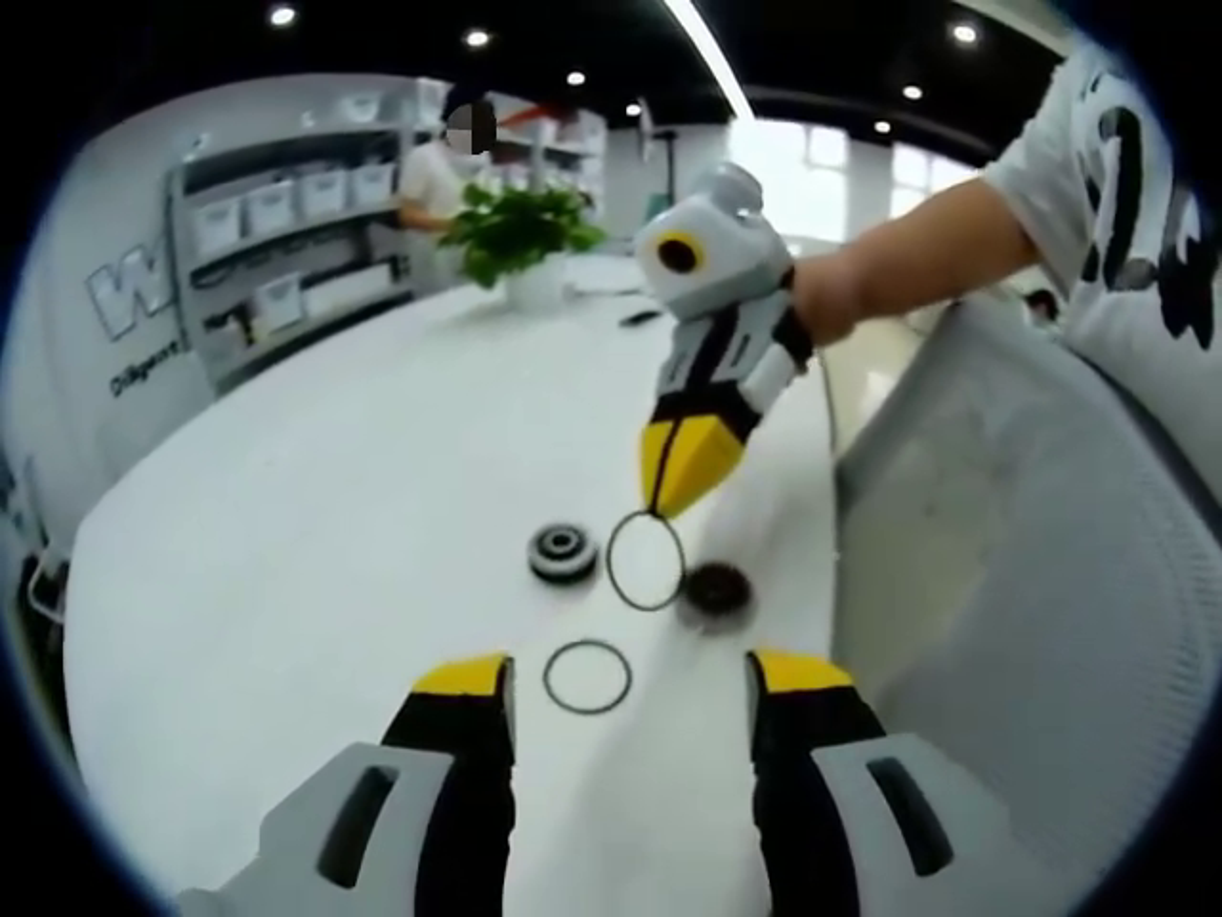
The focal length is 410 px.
The real width of the small metal wheel located at (562, 554) is roughly 41 millimeters.
Of the green plant and the small metal wheel located at (562, 554), the camera is farther from the green plant.
The small metal wheel located at (562, 554) and the green plant located at (506, 230) are 738 millimeters apart.
